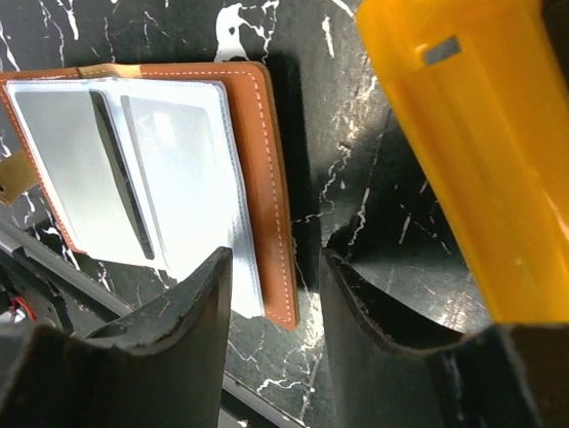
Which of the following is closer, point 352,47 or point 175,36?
point 352,47

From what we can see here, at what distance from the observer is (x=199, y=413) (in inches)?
3.36

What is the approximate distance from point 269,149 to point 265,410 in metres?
0.180

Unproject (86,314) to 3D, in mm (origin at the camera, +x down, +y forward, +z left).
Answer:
(82, 328, 162)

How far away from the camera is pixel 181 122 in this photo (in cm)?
13.7

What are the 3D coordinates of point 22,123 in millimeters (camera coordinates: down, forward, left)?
(-43, 188, 125)

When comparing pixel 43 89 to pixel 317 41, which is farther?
pixel 43 89

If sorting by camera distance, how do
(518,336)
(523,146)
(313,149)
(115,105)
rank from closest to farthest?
(518,336), (523,146), (313,149), (115,105)

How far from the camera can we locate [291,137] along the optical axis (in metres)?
0.134

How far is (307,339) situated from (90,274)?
18.2 cm

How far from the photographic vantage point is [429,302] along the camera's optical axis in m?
0.136

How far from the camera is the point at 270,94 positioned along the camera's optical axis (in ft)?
0.395

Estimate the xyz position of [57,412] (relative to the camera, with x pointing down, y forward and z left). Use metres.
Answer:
(0.019, 0.039, 0.022)

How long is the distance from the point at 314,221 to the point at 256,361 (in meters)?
0.108

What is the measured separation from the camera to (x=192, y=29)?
0.444 feet

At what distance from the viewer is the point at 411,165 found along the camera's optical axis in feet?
0.381

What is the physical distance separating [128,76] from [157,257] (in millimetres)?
85

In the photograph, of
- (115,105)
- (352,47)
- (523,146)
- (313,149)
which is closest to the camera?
(523,146)

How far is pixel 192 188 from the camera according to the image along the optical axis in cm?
15.0

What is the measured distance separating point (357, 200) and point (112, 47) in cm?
11.7

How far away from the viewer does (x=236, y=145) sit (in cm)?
13.1

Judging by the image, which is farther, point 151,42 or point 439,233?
point 151,42
